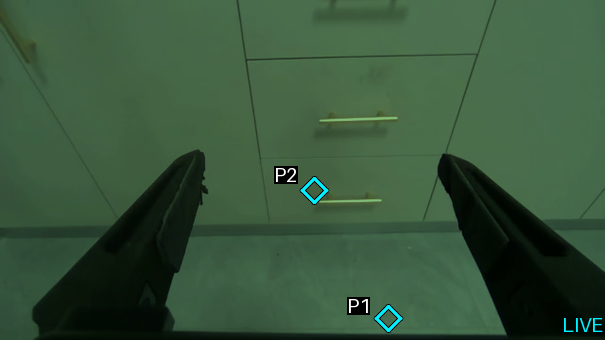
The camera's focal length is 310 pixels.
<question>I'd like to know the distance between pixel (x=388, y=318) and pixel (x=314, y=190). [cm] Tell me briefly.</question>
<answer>About 34.1 centimetres apart.</answer>
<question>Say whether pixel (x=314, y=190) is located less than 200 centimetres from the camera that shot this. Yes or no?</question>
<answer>Yes</answer>
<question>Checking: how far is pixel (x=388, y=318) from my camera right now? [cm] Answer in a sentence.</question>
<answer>The depth is 69.8 centimetres.</answer>
